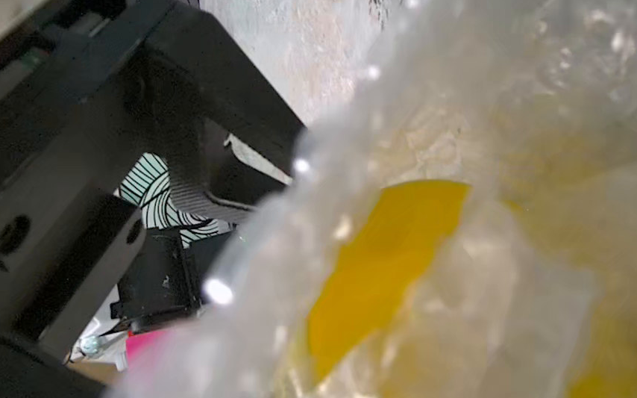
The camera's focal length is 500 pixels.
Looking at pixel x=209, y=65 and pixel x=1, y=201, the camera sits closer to pixel x=1, y=201.
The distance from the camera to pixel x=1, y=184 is 10.9 cm.
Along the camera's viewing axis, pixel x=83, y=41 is 13.1 cm out.
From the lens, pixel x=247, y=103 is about 13.7 cm away.
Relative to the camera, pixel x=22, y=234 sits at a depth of 12.2 cm.
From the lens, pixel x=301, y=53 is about 29.2 cm away.
